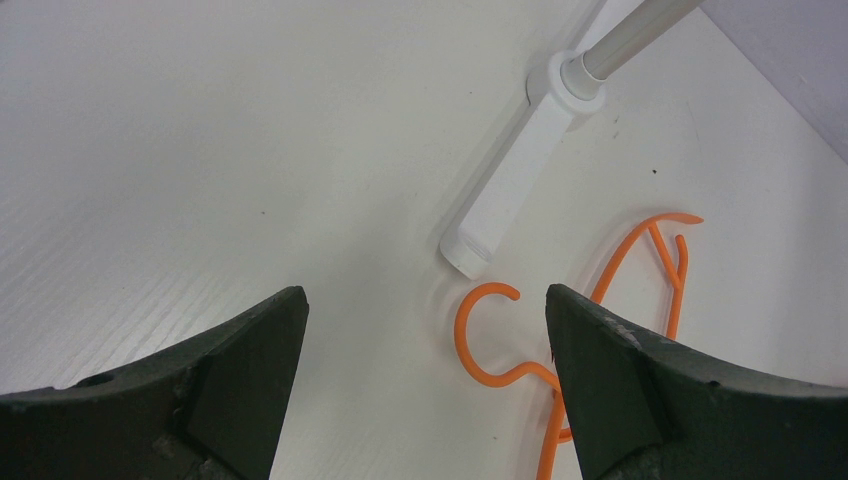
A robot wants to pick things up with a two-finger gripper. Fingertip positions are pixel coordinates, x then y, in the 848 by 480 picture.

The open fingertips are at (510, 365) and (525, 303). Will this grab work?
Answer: No

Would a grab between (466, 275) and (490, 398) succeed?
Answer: No

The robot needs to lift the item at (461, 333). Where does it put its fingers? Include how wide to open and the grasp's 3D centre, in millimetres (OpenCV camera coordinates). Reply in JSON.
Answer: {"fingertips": [[437, 372], [483, 348]], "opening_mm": 34, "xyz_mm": [18, 70, 255]}

